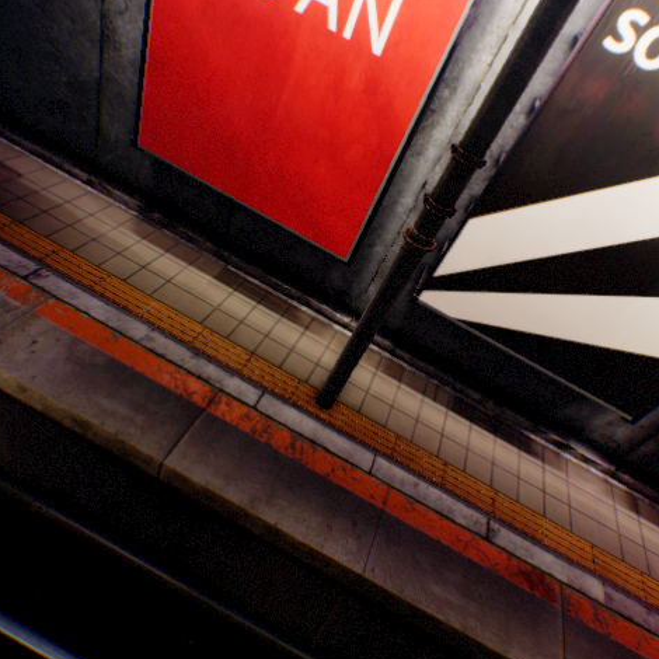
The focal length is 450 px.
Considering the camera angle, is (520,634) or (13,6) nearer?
(520,634)

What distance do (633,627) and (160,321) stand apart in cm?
587

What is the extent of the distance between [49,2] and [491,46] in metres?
4.91

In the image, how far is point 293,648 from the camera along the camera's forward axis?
449cm

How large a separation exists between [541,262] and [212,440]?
139 inches

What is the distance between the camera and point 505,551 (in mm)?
4709

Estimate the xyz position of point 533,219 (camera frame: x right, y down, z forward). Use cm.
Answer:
(183, -99, 378)

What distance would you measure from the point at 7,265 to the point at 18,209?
3.25 feet

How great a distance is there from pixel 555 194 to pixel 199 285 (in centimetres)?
417

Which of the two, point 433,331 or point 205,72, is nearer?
point 205,72

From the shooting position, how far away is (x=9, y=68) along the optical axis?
5749mm

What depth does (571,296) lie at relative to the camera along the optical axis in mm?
4073

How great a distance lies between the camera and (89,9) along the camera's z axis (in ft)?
16.0

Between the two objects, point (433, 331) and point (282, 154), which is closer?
point (282, 154)

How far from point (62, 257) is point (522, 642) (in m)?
6.07

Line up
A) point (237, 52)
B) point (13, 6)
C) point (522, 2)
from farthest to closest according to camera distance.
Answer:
1. point (13, 6)
2. point (237, 52)
3. point (522, 2)

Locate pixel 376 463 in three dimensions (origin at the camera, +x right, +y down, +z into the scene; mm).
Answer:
(521, 1393, 4883)

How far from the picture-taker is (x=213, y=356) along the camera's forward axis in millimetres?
5084

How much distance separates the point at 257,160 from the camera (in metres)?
4.47

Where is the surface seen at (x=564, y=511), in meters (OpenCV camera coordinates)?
(2.78, 2.12, 5.28)

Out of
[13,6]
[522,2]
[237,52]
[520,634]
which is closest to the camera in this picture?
[522,2]

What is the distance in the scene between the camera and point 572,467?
228 inches

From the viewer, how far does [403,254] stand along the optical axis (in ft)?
11.8
